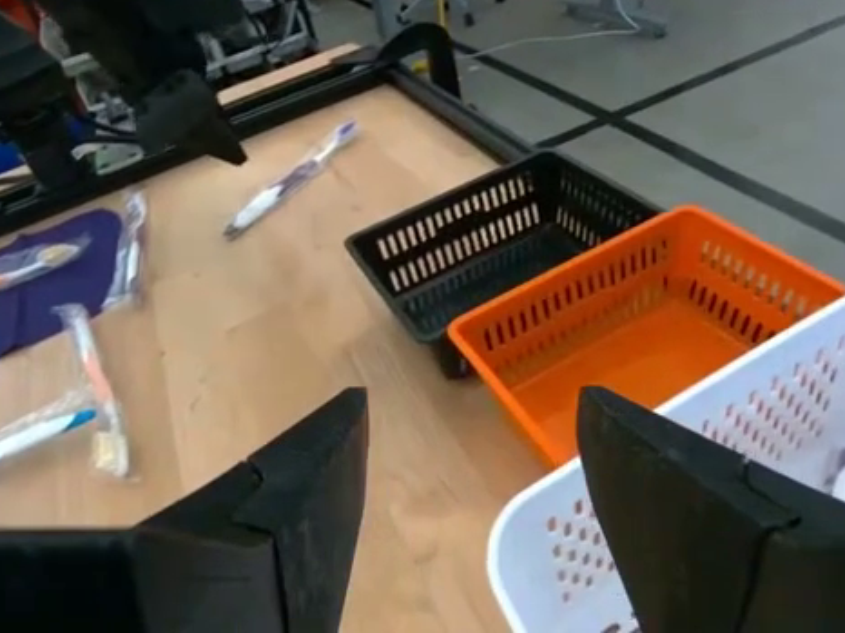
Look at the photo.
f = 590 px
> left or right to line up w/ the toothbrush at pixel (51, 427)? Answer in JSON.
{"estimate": "left"}
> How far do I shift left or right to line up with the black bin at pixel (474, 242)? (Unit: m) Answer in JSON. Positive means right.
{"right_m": 0.029}
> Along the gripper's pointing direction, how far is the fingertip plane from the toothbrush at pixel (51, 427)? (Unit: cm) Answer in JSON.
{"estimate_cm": 21.3}
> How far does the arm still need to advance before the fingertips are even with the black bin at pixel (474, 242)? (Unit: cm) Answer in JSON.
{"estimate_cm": 29.3}
